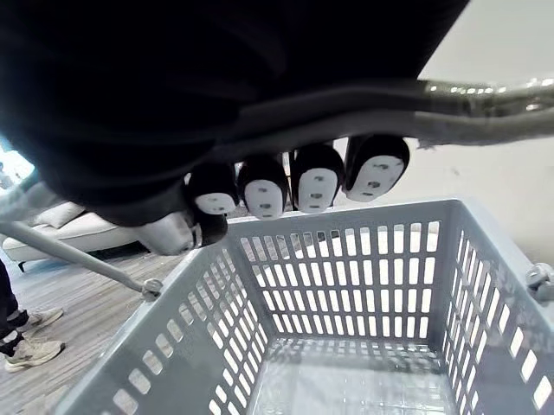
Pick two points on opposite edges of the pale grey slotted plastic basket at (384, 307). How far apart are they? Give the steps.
True span ≈ 23.2 cm
Endpoints: (140, 307), (540, 307)
Apparent span = 540 − 140 = 400 px
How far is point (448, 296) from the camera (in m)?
0.255
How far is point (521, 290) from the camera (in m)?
0.120
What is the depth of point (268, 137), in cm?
6.8
